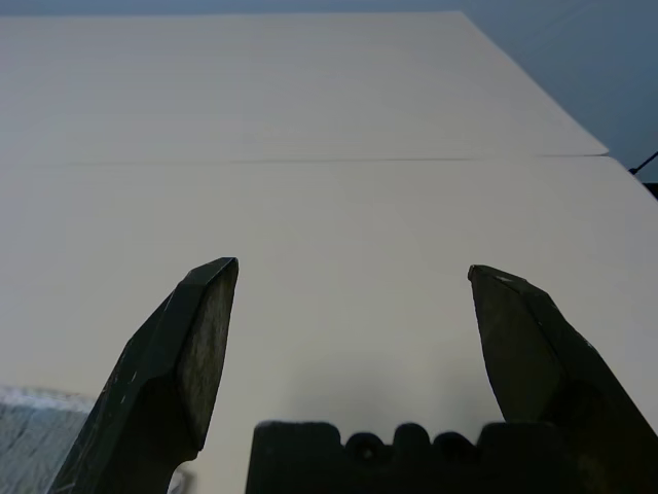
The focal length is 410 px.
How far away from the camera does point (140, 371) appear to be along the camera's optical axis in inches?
2.95

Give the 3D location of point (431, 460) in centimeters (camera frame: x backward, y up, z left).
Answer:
(-5.7, -3.0, -1.5)

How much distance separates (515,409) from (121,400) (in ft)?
0.267

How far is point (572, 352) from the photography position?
8.0 centimetres

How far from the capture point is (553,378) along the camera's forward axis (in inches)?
3.10

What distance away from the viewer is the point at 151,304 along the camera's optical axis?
0.773 feet

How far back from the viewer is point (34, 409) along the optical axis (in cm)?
18.8

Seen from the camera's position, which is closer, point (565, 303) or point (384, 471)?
point (384, 471)

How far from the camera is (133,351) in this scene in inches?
3.13

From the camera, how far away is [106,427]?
0.214 feet

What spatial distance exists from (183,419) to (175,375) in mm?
13

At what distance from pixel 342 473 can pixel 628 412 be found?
5.2 cm

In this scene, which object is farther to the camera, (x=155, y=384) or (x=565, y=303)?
(x=565, y=303)

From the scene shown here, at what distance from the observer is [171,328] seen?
84mm

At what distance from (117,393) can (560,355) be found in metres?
0.084

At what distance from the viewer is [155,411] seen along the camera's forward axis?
0.245 feet

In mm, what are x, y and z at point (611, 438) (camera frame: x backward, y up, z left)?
(-69, -33, -49)

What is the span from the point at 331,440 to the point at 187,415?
36 mm

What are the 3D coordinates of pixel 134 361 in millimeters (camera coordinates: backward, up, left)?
(-77, -22, 36)

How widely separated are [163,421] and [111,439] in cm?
1.4
